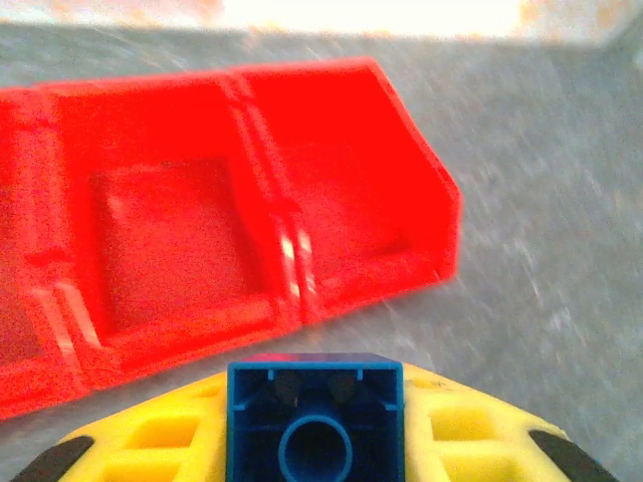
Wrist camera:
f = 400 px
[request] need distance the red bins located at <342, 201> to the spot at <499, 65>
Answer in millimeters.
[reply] 327 mm
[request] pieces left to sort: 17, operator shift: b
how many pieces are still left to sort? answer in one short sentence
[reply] there are 17 pieces left to sort.
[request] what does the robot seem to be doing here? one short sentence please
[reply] it seems to be sorting a blue block into the red bins.
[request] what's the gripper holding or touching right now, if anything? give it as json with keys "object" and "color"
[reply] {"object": "hollow block", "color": "dark blue"}
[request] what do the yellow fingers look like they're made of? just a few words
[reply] yellow plastic with dark pads
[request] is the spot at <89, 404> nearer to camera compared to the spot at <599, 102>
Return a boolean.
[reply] true
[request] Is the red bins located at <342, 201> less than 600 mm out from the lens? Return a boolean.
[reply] true
